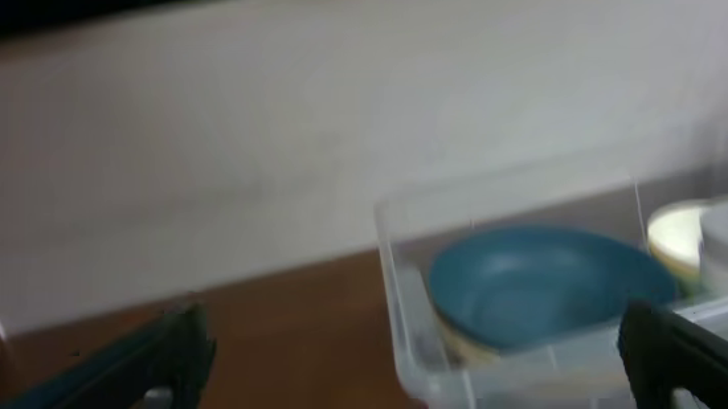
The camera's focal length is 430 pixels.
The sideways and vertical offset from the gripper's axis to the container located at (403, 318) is 1 cm to the left and 12 cm down.
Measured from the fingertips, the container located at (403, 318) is 17 cm away.
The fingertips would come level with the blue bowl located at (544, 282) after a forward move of 27 cm.
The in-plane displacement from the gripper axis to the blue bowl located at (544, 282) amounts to 13 cm to the right and 22 cm down.
